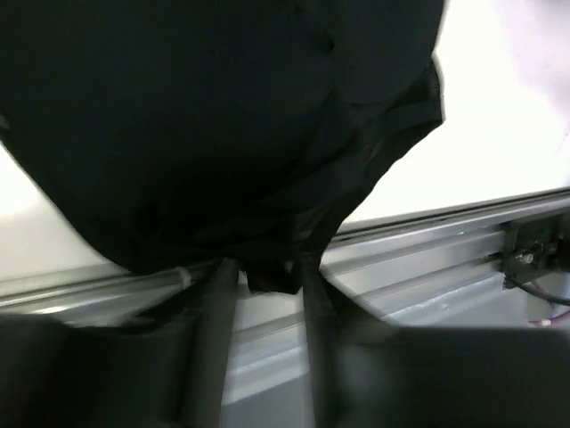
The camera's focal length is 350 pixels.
Between the spot at pixel (565, 277) and the spot at pixel (147, 98), the more distant from the lens is the spot at pixel (565, 277).
Looking through the camera, the bra located at (223, 115) is about 165 mm away.
In terms of distance to the camera, between the spot at pixel (92, 36) and the spot at pixel (565, 142) the larger belongs to the spot at pixel (565, 142).
Comparing how far the spot at pixel (129, 365) and the spot at pixel (363, 257) are from the camera, the nearer is the spot at pixel (129, 365).
The photo places the spot at pixel (560, 235) at a depth of 360 mm.
Measured in 3D, the distance from the bra located at (223, 115) to the spot at pixel (92, 36) is 60 mm.
